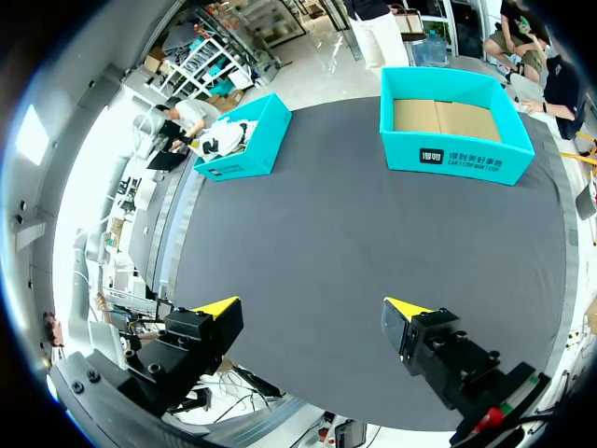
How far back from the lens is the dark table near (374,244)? In camera coordinates, the dark table near (374,244) has a depth of 43.5 centimetres.
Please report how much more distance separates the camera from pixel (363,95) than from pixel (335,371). Relative to pixel (335,371), pixel (363,95) is further back by 124.9 centimetres.
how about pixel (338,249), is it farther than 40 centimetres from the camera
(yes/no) Yes
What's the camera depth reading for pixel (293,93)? The distance between the lens and pixel (293,93) is 216.0 centimetres.
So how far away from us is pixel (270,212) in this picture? Pixel (270,212) is at a depth of 60.5 centimetres.
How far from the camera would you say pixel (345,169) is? In camera coordinates, pixel (345,169) has a depth of 52.5 centimetres.
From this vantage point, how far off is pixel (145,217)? Pixel (145,217) lies at roughly 140.5 centimetres from the camera.
